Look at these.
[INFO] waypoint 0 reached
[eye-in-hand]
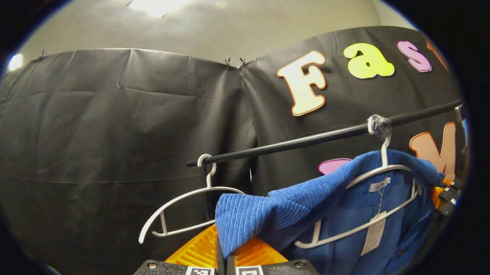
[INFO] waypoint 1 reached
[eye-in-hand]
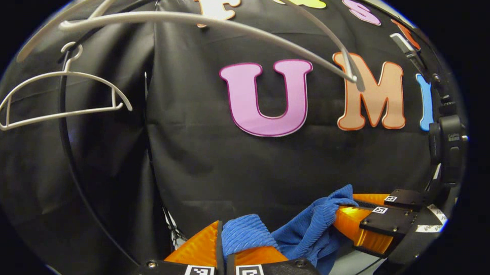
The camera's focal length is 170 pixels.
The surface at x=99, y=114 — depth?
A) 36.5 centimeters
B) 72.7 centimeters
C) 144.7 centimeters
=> A)
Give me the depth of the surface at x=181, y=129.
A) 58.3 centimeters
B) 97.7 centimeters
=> A)
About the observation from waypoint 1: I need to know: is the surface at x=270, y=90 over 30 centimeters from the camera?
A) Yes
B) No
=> A)
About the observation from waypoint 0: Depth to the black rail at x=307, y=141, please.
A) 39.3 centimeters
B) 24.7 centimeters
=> B)
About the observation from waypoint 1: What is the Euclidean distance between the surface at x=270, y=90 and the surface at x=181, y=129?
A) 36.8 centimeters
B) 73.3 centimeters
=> A)
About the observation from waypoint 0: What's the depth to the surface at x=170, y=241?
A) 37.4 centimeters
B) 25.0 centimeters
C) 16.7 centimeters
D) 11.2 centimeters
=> A)
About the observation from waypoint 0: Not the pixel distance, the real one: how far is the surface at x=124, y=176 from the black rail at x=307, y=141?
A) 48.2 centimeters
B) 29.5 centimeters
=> A)
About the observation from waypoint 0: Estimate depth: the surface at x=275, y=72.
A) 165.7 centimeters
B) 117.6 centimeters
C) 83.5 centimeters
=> C)
